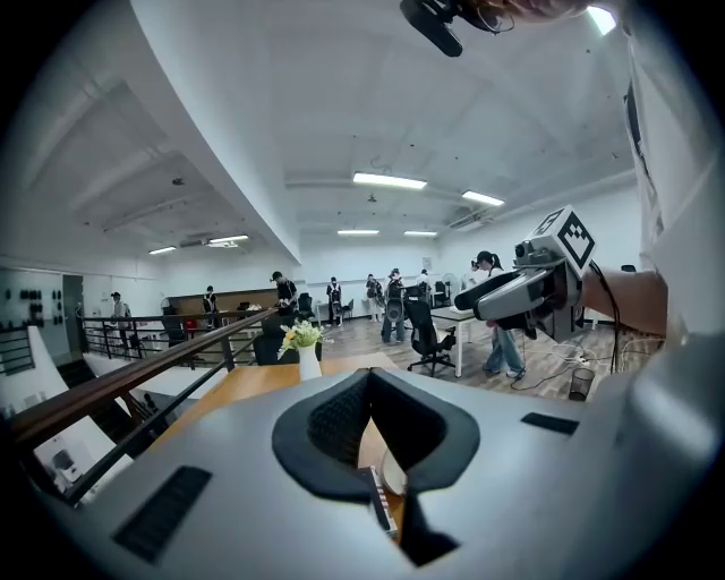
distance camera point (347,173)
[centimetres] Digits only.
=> 326.5
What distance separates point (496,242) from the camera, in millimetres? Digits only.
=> 4440
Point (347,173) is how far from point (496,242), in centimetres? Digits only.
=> 477.8
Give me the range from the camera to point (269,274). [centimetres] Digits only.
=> 513.7
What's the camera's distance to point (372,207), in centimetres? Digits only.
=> 470.8
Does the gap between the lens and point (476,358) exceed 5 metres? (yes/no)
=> no
